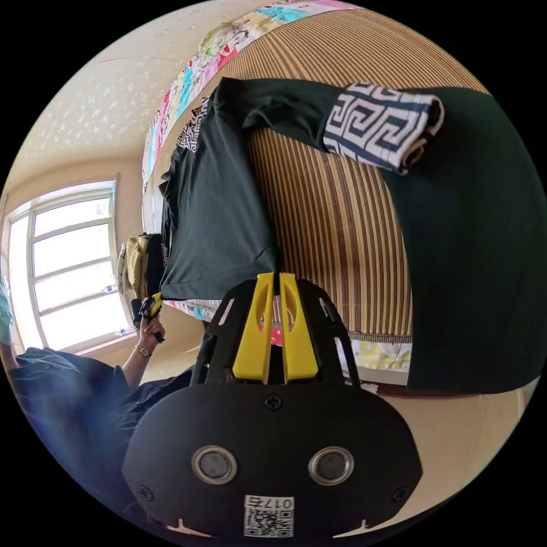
Of pixel (x=390, y=277) and pixel (x=322, y=194), which one is farther from the camera? Pixel (x=322, y=194), by depth.
Who is nearer to the camera, pixel (x=355, y=301) or pixel (x=139, y=284)? Pretty sure it's pixel (x=355, y=301).
Need the farther of pixel (x=266, y=192) and pixel (x=395, y=224) from the camera. Looks like pixel (x=266, y=192).
What's the range from the camera to pixel (x=310, y=225)? About 20.5 cm from the camera.
How distant is pixel (x=310, y=225) from pixel (x=395, y=224)? 10.7 cm or so.
What distance separates pixel (x=266, y=192) from pixel (x=355, y=301)? Somewhere around 21.2 cm.
